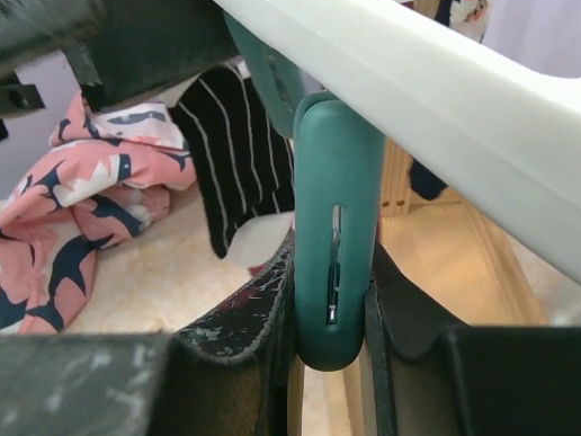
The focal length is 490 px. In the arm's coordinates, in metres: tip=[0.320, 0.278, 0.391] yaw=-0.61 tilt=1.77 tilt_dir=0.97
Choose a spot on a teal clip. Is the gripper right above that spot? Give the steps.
Teal clip: at (337, 229)
Spot straight below the gripper: below the picture
Gap right in the picture ≈ -0.002 m
Gap up in the picture ≈ -0.034 m (as if seen from straight overhead; perspective puts the point's pixel above the landing spot)
Picture right, in the arm's axes = (cos(yaw), sin(yaw)) = (cos(-0.61), sin(-0.61)) = (0.820, -0.573)
Picture up, in the arm's axes = (-sin(yaw), cos(yaw)) = (0.573, 0.820)
Move = gap right × picture right + gap up × picture up = -0.002 × (0.820, -0.573) + (-0.034) × (0.573, 0.820) = (-0.021, -0.027) m
New position = tip + move = (0.320, 0.278) + (-0.021, -0.027) = (0.299, 0.251) m
Length of the move = √((-0.021)² + (-0.027)²) = 0.034 m
Lined up (within 0.02 m)? 0.034 ≥ 0.02, so no
